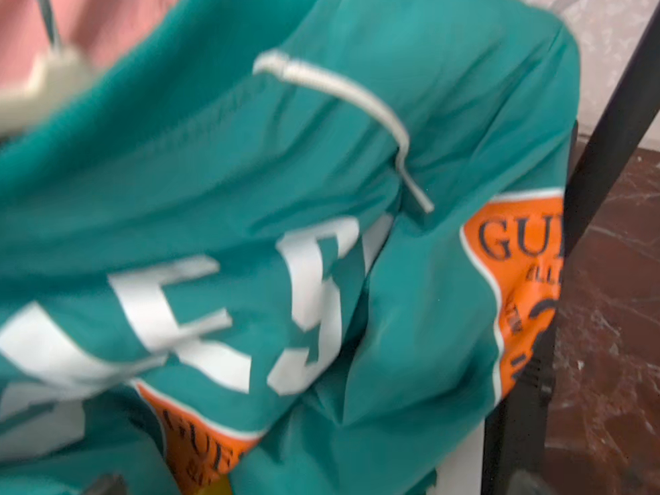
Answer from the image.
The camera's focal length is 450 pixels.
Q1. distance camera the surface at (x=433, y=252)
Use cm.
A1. Roughly 18.0 centimetres.

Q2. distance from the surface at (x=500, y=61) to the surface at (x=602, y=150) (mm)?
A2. About 122 millimetres, straight-line.

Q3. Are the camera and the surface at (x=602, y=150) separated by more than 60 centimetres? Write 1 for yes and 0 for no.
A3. 0

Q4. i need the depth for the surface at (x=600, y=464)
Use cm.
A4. Somewhere near 31.2 centimetres.

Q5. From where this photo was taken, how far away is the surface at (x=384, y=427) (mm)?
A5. Approximately 194 millimetres.

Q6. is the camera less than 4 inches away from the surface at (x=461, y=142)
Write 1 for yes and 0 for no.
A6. 0

